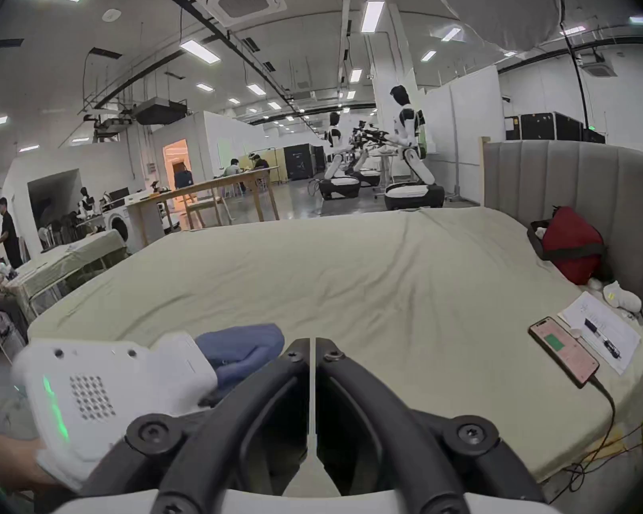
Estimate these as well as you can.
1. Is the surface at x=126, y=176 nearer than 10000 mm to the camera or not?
Yes.
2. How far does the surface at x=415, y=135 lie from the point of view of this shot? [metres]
2.078 m or so.
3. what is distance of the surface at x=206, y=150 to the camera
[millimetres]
It's 5937 mm away.
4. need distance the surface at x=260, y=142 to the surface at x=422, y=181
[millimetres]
The distance is about 6830 mm.
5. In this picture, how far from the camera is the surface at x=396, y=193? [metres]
I'd say 2.386 m.
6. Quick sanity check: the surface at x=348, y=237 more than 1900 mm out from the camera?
No.
